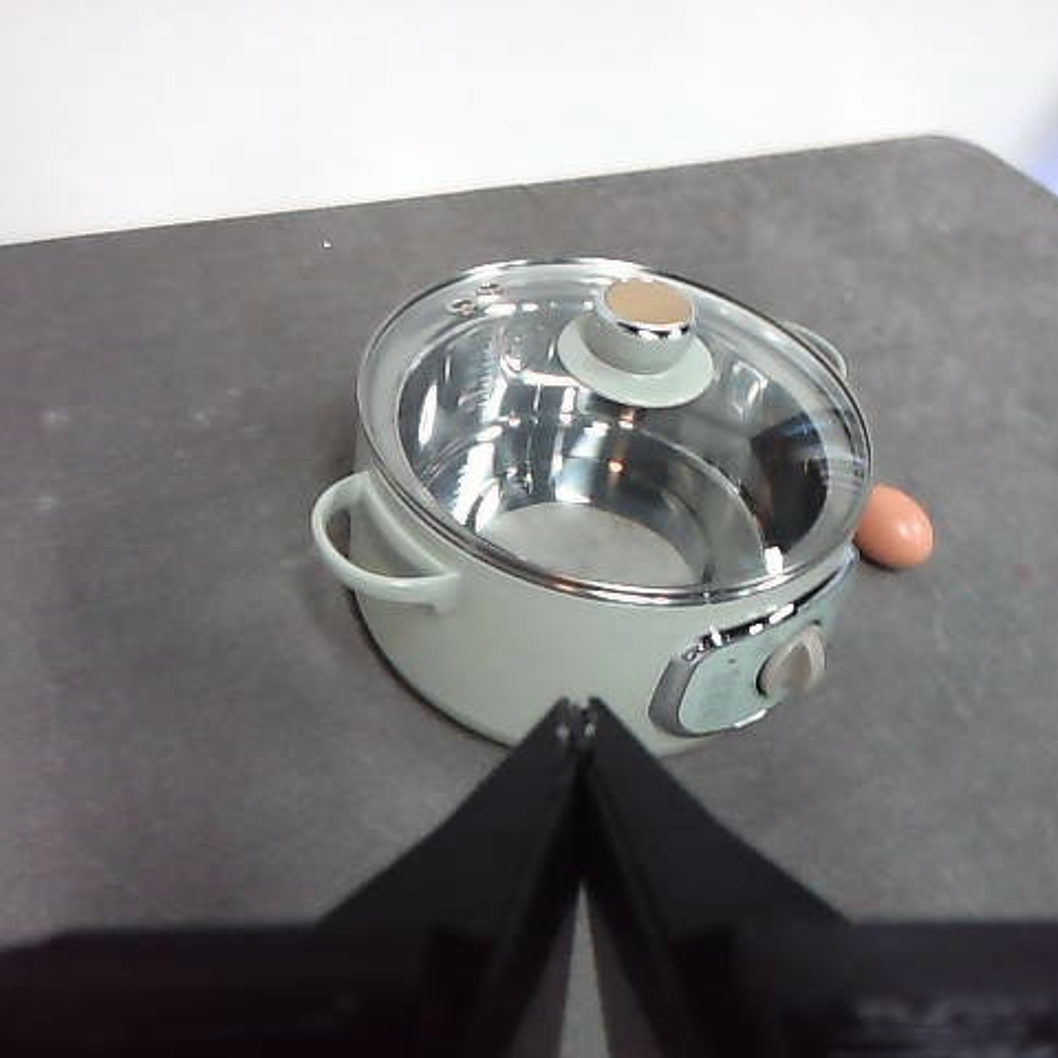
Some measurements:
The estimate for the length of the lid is 23.6 cm.
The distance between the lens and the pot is 59.1 cm.
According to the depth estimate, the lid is 57.0 cm from the camera.
